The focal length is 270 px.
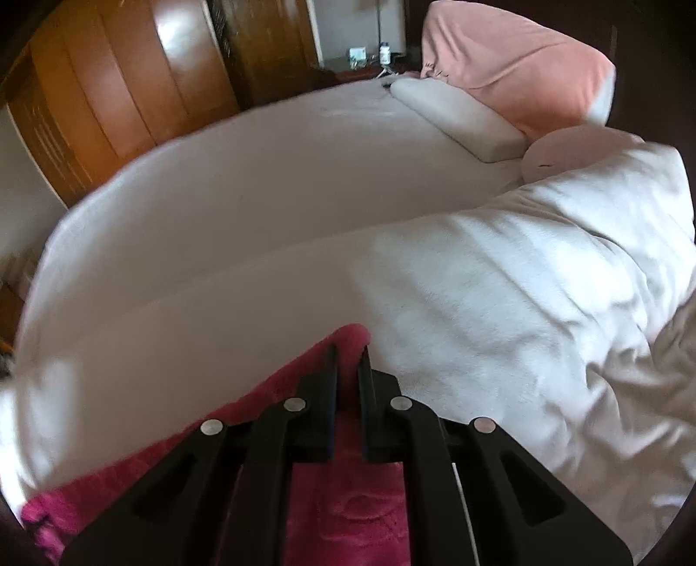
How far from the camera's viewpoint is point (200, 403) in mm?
177

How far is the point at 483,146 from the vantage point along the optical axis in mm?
505

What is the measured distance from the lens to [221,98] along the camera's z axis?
1.890 m

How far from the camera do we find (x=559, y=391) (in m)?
0.151

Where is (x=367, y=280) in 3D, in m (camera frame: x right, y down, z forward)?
(0.019, -0.003, 0.213)

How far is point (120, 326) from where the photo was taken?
8.94 inches

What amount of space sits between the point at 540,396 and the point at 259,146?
33.60 inches

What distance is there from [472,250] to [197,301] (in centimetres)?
25.6

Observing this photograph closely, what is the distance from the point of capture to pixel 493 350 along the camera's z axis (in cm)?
17.4

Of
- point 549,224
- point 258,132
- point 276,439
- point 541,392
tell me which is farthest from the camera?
point 258,132

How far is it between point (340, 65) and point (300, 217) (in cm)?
124.7

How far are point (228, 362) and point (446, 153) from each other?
63.7 centimetres

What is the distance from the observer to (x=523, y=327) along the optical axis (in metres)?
0.179

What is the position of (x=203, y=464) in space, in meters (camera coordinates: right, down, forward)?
(-0.036, 0.047, 0.052)

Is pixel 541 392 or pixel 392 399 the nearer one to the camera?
pixel 392 399

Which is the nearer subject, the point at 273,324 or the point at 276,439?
the point at 276,439

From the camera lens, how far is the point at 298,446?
2.56 inches

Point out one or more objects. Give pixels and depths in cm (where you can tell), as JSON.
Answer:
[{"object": "white pillow", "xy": [457, 118], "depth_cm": 56.0}, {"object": "crumpled white duvet", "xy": [544, 283], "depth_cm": 19.1}, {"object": "pants", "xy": [348, 510]}, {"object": "wooden wardrobe", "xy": [109, 96]}, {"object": "pink pillow", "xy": [513, 65]}]
